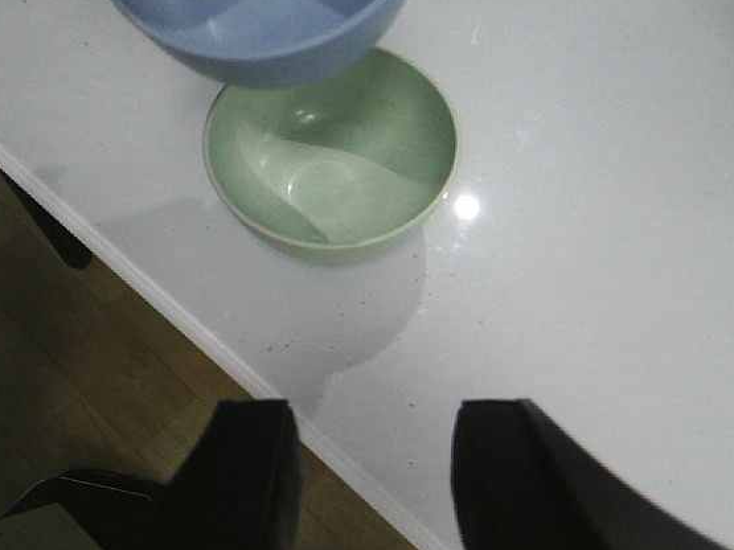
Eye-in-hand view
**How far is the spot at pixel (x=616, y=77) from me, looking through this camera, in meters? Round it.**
approx. 0.44 meters

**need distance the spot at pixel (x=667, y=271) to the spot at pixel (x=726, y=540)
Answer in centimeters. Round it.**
approx. 14 centimeters

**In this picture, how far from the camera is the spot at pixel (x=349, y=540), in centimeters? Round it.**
approx. 104 centimeters

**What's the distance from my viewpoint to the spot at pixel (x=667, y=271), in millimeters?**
approx. 376 millimeters

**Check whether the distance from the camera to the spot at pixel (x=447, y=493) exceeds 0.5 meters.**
nope

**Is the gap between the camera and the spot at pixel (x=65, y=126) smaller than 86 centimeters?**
yep

